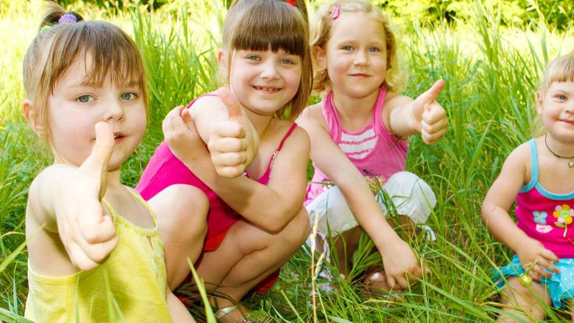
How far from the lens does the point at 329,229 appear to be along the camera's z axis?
2.21 m

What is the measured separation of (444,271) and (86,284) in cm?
127

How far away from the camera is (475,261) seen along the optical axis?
207 centimetres

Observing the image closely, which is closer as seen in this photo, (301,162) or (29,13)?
(301,162)

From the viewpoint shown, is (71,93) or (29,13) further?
(29,13)

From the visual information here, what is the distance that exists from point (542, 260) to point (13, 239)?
184cm

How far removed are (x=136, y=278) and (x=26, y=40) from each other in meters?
3.70

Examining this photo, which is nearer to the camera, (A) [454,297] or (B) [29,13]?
(A) [454,297]

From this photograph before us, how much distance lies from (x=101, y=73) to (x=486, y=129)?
65.0 inches

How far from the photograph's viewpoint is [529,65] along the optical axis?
126 inches

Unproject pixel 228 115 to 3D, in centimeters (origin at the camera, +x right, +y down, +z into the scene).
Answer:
(-16, -13, 187)

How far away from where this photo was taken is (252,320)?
2.03 metres

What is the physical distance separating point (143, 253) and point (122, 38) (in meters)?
0.48

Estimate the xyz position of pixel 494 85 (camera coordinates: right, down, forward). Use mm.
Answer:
(978, -359, 2996)

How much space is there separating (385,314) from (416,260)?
20 centimetres

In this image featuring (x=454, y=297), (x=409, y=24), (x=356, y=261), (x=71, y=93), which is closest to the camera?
(x=71, y=93)

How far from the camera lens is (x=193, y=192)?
6.45ft

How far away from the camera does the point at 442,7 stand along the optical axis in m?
3.67

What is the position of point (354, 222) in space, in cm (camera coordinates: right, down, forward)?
(25, 22, 236)

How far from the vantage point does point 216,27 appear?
4.22m

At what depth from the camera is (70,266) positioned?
1.40 metres

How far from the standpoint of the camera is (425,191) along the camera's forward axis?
2.43 m

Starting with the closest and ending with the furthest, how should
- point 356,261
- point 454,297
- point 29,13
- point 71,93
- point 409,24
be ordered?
point 71,93 → point 454,297 → point 356,261 → point 409,24 → point 29,13
